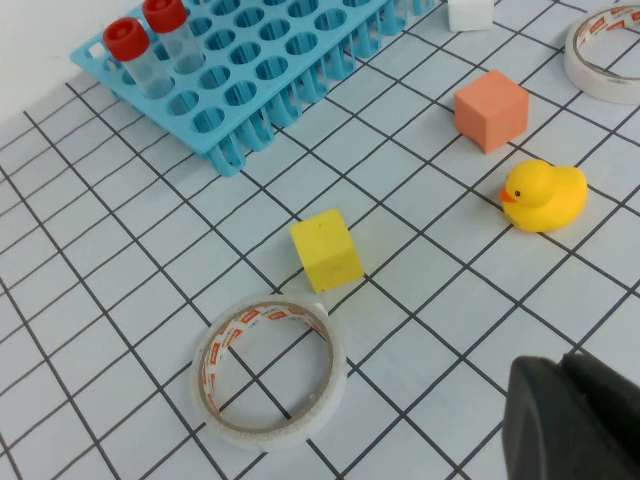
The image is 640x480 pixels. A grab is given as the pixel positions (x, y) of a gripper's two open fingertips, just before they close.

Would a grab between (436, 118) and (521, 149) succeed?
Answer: Yes

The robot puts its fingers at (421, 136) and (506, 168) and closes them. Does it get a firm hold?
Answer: No

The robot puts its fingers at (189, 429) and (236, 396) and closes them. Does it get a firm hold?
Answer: Yes

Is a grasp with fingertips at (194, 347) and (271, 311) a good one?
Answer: No

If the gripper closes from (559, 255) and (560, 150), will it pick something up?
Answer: Yes

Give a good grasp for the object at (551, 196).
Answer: [[543, 153], [552, 251]]

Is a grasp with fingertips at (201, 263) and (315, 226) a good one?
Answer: No

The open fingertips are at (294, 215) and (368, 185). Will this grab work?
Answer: No

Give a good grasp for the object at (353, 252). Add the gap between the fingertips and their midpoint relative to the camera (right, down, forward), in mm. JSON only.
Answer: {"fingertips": [[289, 277], [369, 245]], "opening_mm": 56, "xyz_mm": [5, 10, 398]}

